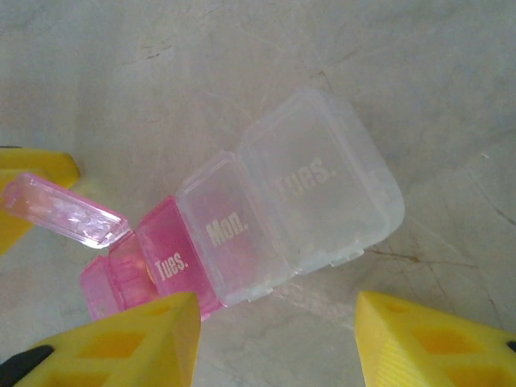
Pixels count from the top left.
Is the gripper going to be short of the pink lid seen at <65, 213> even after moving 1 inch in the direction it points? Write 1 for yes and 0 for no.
1

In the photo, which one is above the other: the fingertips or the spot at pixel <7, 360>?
The fingertips appear above the spot at pixel <7, 360> in the photo.

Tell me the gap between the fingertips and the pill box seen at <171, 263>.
approx 4.0 centimeters

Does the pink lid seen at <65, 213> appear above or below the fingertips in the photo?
In the photo, the pink lid seen at <65, 213> is above the fingertips.

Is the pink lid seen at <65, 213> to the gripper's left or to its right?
Confirmed: left.

